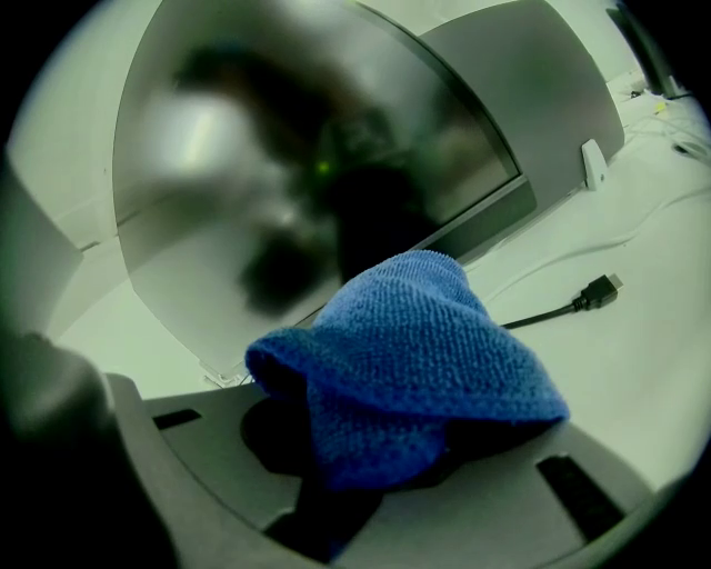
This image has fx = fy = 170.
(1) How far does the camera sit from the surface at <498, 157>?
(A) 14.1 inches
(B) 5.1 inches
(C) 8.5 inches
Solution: (B)
